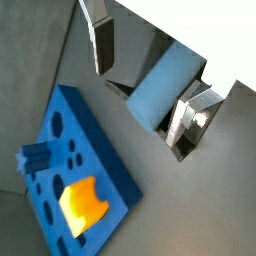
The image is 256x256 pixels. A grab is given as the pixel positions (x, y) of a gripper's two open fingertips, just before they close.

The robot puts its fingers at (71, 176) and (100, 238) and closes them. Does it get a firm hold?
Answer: Yes

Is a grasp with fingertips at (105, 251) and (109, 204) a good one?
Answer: No

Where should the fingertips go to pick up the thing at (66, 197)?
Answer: [[75, 174], [102, 231]]

